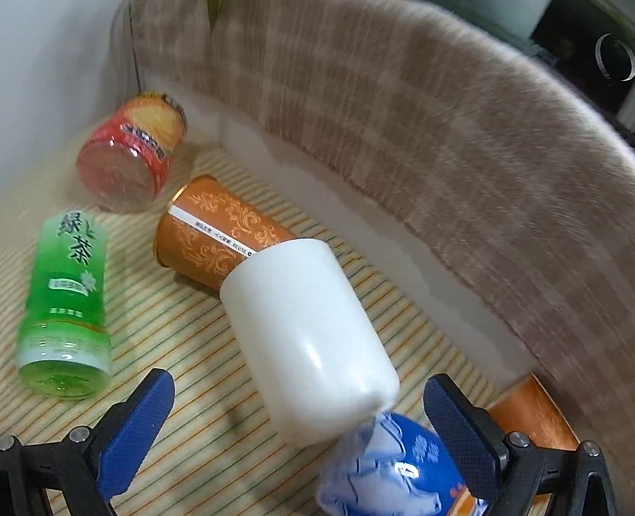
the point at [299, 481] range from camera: 14.2 centimeters
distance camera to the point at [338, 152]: 19.6 centimeters
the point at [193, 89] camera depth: 26.4 centimeters
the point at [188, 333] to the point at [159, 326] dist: 2.2 centimeters
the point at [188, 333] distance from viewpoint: 18.2 centimeters
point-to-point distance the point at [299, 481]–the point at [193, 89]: 35.2 centimeters
